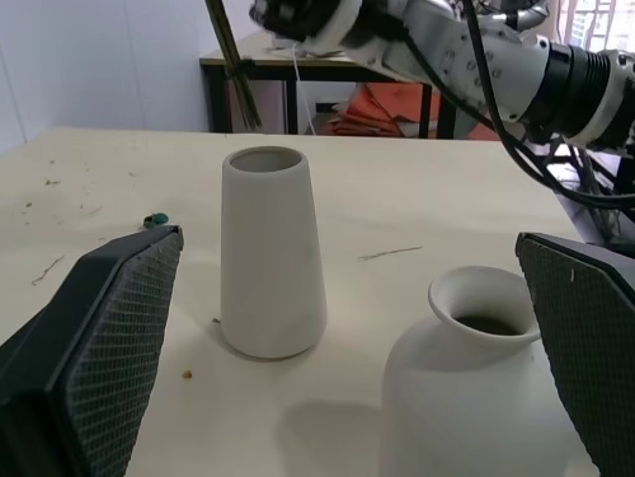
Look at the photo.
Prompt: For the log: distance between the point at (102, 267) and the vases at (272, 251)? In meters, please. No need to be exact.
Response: Straight line: 0.24 meters.

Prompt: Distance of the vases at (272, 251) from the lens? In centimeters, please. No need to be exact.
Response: Maybe 32 centimeters.

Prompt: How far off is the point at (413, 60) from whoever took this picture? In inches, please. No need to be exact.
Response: I'd say 13 inches.

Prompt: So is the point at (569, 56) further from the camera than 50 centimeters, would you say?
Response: No.

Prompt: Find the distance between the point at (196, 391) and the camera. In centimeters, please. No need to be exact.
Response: It's about 34 centimeters away.

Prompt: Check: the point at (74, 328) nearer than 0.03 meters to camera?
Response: No.

